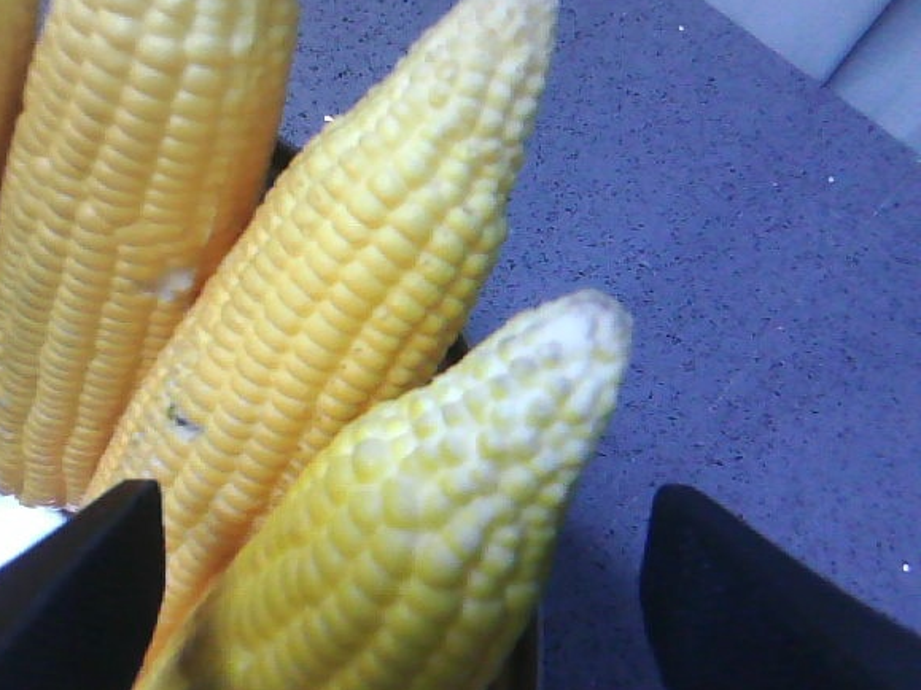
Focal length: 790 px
Q1. If I want the fingers aimed exactly at the cob at (357, 627), how do I shift them without going forward (mm)? No need to be exact.
A1. left: 8 mm, then down: 3 mm

Q2. Q: Based on the wrist camera image, which vertical direction must the end effector shift to point directly at the corn at (148, 126)?
(a) up
(b) down
A2. a

Q3. How far ahead of the fingertips is the corn at (148, 126), measured along the gripper's pointing direction?
(a) 10 mm
(b) 17 mm
(c) 27 mm
(d) 6 mm
A3. c

Q4. How far away from the viewer does the cob at (357, 627) sit?
(a) 106 mm
(b) 75 mm
A4. a

Q5. Determine the left-right offset of the corn at (148, 126) from the fingertips.
(a) right: 41 mm
(b) left: 41 mm
A5. b

